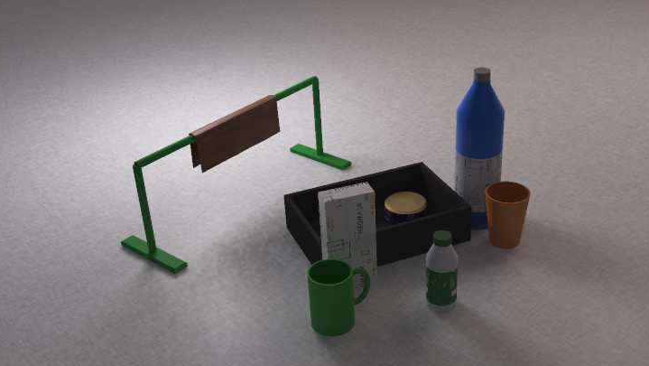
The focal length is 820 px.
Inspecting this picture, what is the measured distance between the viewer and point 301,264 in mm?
1505

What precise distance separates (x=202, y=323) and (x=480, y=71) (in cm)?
65.5

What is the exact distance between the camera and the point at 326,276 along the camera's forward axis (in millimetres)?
1349

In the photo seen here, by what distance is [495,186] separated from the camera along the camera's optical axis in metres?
1.517

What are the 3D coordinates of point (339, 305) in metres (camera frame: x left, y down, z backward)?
(-0.024, 0.194, -1.295)

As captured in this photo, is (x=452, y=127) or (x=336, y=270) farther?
(x=452, y=127)

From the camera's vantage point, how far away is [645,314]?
132.7 cm

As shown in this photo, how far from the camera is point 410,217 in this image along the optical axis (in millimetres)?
1576

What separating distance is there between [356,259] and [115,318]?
1.386 ft

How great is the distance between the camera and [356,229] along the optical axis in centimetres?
137.2

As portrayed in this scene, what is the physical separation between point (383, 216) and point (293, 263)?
227 mm

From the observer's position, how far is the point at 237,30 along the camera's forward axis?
2.694m

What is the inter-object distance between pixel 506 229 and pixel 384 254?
228 mm

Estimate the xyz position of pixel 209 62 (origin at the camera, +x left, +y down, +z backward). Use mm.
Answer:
(342, -358, -2444)

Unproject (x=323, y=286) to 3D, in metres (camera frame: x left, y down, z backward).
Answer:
(0.001, 0.161, -1.276)

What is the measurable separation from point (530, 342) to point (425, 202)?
403 mm

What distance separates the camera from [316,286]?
1.284m

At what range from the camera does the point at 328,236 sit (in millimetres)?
1361

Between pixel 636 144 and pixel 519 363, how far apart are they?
0.818 meters
